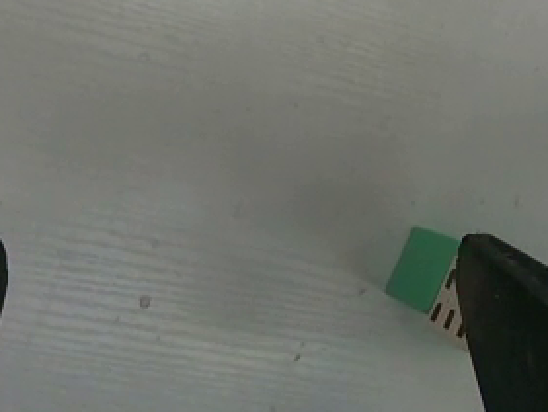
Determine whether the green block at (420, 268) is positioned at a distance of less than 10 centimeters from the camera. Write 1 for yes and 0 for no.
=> 0
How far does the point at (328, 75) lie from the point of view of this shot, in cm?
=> 27.7 centimeters.
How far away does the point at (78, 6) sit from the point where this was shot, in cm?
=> 24.2 centimeters.
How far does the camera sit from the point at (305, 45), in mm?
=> 272 millimeters.
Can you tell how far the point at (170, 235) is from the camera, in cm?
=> 26.5 centimeters.
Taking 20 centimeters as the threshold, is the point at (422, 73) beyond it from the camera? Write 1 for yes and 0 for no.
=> 1
